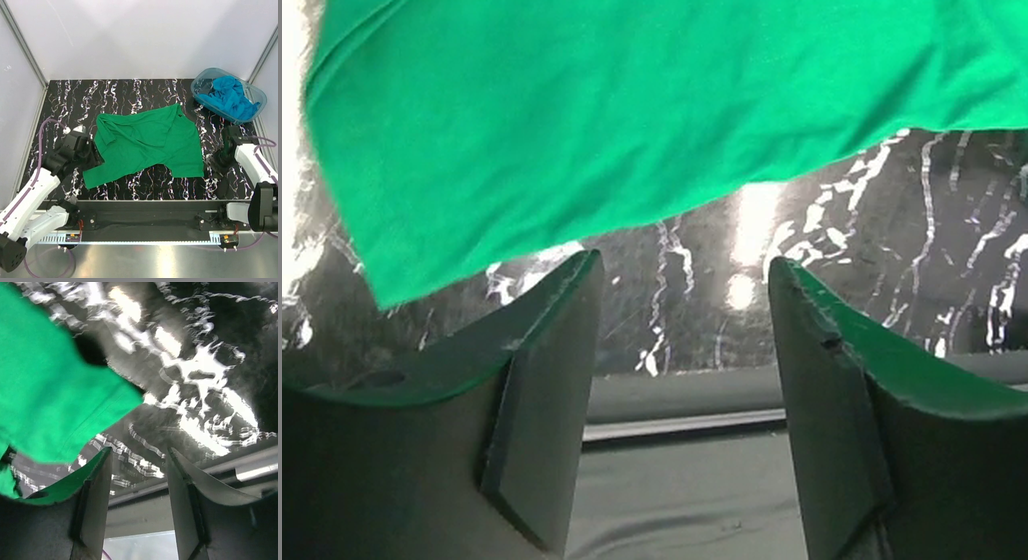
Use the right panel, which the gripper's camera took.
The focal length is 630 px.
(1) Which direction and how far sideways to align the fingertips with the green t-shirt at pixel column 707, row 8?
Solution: Right 0.7 centimetres.
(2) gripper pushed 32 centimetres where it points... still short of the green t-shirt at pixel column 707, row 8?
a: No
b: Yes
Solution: a
